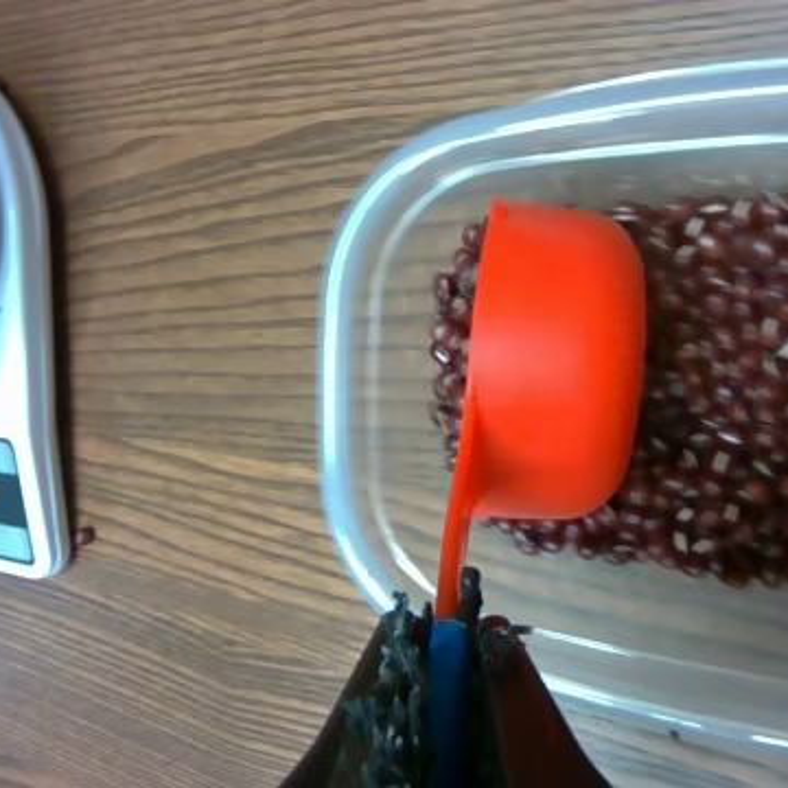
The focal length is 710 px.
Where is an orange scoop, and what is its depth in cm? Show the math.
Pixel: (557, 338)
Opposite edges: (464, 408), (634, 430)
Apparent span = √((634 - 464)² + (430 - 408)²) = 171 px
Physical span ≈ 3.4 cm
Depth = focal length × physical span / apparent span = 710 × 3.4 / 171 = 14.1 cm
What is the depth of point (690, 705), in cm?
20.3
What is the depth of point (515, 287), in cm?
13.3
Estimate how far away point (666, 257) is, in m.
0.170
